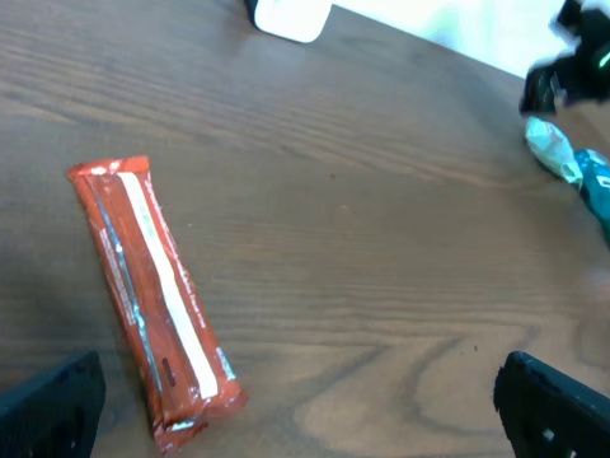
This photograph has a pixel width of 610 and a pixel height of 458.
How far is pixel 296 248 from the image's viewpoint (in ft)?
1.045

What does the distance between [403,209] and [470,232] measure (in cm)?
9.2

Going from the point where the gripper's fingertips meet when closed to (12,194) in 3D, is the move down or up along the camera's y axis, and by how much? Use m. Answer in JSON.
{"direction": "up", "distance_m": 0.054}

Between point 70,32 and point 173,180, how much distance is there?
161 mm

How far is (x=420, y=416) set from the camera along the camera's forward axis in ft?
0.942

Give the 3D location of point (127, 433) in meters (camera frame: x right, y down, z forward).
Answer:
(-0.087, 0.101, 0.200)

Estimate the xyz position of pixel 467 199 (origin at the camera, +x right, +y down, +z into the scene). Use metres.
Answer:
(0.189, -0.035, 0.484)

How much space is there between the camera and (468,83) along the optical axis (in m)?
0.709

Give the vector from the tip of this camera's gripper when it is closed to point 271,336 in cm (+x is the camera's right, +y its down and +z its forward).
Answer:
(-1.9, 3.6, 17.2)

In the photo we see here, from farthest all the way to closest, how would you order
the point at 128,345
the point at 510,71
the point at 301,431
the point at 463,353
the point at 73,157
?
the point at 510,71
the point at 463,353
the point at 73,157
the point at 301,431
the point at 128,345

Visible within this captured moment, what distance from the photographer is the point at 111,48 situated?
342 mm

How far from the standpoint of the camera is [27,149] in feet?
0.840

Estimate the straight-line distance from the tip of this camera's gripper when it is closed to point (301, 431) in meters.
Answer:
0.171

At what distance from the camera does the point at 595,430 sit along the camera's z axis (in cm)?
6.5

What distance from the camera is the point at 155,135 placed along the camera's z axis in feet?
1.026

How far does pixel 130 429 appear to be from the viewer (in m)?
0.201

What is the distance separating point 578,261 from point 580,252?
23mm

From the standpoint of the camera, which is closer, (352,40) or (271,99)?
(271,99)

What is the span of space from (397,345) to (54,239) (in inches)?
9.54

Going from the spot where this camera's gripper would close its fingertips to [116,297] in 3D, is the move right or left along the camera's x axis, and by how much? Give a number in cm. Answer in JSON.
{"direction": "left", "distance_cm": 10.1}

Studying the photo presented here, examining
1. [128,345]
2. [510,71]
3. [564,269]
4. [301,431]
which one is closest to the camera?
[128,345]

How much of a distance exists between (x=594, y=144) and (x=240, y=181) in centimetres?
84.9

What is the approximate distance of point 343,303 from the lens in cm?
31.1

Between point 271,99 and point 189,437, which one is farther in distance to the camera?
point 271,99

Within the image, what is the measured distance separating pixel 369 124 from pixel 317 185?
0.144 meters

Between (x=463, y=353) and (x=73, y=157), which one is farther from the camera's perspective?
(x=463, y=353)

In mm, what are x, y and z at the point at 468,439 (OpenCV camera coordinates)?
(117, 151, 296)
